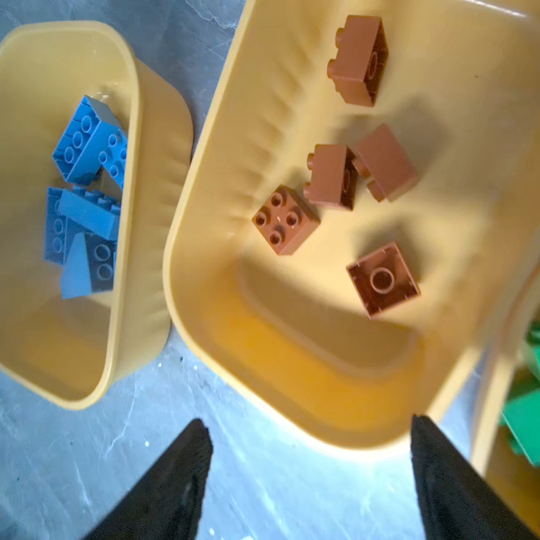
### Considering the yellow tub at (512, 81) and the blue brick at (89, 209), which is farther from the gripper's fingertip position?
Options: the blue brick | the yellow tub
the blue brick

### The orange-brown brick at (284, 220) is fixed in place; which horizontal direction should the blue brick at (89, 209) be shifted to reach it?
Options: right | left
right

### Quick check: if the gripper pushes 30 cm straight ahead, do the fingertips stop short of the orange-brown brick at (284, 220)?
Options: Yes | No
No

### Say whether the orange-brown brick at (284, 220) appears up or down from the yellow tub at (512, 81) in the image.
Options: up | down
down

